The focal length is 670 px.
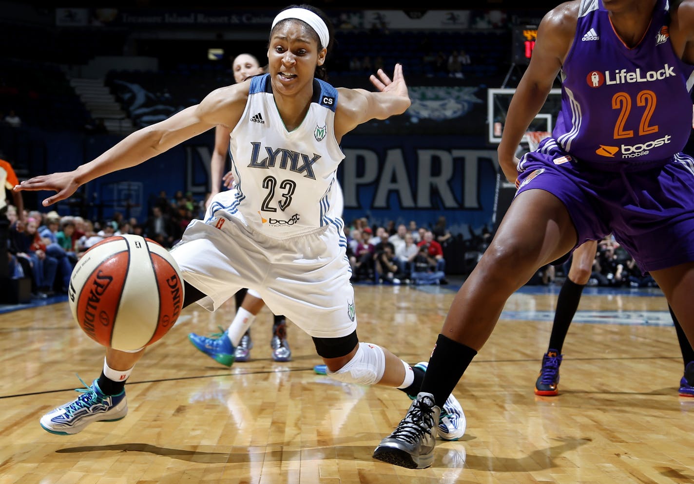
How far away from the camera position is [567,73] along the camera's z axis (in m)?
2.49

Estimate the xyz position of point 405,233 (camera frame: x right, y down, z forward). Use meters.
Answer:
(1.42, -0.21, 16.27)

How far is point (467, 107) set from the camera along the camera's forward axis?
63.1 feet

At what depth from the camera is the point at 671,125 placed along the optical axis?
2.45 meters

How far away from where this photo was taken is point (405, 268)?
52.7ft

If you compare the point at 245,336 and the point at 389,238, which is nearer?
the point at 245,336

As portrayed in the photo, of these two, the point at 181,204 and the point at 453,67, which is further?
the point at 453,67

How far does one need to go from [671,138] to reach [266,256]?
1.76 meters

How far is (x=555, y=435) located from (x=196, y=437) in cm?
169

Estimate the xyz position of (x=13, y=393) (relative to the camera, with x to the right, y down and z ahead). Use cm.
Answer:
(-198, 90, 399)

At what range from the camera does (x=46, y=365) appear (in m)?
4.95

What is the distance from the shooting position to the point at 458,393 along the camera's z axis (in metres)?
4.14

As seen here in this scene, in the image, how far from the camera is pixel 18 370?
4.75 meters

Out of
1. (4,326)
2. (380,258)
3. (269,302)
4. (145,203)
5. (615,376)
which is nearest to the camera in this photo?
(269,302)

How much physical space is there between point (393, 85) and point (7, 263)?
7854mm

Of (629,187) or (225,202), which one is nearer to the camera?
(629,187)

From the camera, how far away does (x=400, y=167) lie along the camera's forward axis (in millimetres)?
20922

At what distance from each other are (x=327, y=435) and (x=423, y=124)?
1727 cm

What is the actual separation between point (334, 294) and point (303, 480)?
90 centimetres

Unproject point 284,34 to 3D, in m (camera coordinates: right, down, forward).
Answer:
(-0.27, -0.90, 2.93)

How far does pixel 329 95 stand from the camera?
306 cm

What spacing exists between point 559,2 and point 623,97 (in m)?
20.3

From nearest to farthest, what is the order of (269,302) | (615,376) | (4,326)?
(269,302) < (615,376) < (4,326)
